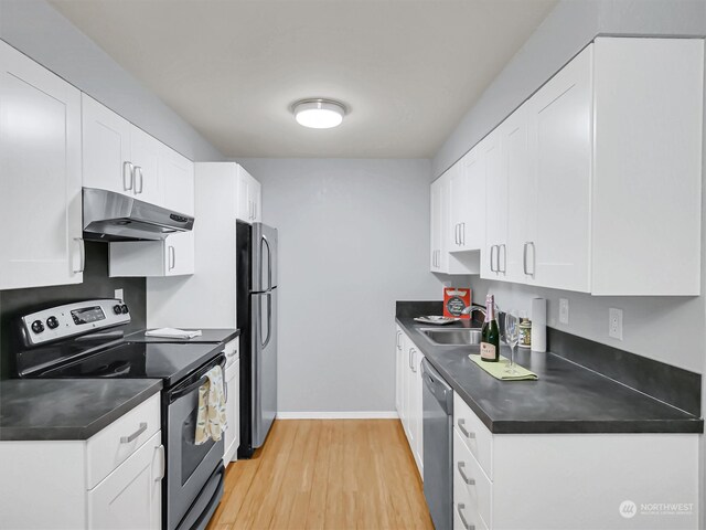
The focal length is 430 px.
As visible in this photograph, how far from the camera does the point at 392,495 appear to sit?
107 inches

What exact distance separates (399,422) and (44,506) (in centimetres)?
303

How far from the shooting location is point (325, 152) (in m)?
3.88

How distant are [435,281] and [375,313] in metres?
0.64

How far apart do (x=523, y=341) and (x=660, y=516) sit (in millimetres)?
1210

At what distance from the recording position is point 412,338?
9.75 ft

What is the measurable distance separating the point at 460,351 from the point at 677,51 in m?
1.61

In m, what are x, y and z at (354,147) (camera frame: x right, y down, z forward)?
(0.01, -1.00, 3.69)

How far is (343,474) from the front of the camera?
2982 mm

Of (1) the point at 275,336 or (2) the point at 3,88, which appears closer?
(2) the point at 3,88

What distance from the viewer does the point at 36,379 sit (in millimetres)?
1844

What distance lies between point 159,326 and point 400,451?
79.9 inches

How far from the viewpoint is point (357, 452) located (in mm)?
3332

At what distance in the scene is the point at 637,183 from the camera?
140 cm

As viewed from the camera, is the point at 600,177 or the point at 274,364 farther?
the point at 274,364

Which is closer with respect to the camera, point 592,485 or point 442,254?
point 592,485

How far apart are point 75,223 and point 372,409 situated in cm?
307

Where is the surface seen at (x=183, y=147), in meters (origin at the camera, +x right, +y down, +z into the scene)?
(-1.16, -0.81, 2.98)

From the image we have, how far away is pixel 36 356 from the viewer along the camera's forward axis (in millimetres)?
1931

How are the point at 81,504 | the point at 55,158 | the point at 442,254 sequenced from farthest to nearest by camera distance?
1. the point at 442,254
2. the point at 55,158
3. the point at 81,504

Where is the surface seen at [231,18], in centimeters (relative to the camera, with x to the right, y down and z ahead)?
(-49, -99, 175)

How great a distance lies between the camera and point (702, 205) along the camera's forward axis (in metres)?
1.37

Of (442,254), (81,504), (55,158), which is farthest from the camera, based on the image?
(442,254)
